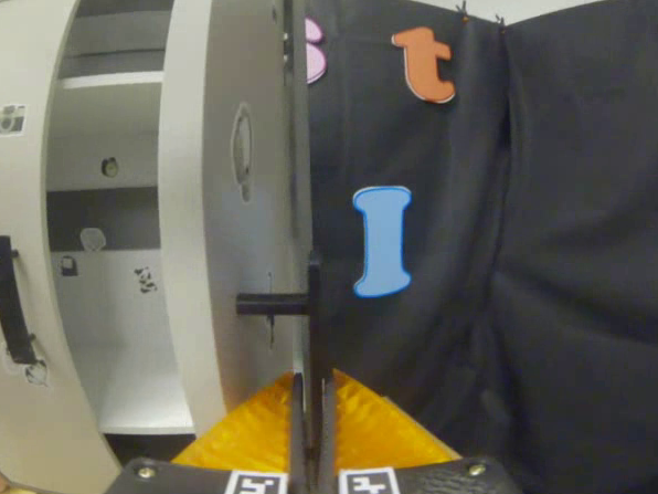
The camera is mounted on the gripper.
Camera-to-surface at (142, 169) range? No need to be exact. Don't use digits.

fifty-three centimetres

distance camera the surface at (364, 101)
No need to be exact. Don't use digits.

eighty-five centimetres

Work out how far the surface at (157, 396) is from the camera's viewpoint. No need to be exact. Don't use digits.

forty-three centimetres

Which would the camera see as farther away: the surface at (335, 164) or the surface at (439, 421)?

the surface at (439, 421)

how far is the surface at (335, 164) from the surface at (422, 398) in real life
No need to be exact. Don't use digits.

ninety-eight centimetres

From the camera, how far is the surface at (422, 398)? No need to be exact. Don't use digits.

one hundred eighteen centimetres

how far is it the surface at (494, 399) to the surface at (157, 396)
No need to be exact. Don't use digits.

one hundred sixteen centimetres

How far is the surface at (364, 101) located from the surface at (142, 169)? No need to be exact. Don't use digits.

sixty centimetres

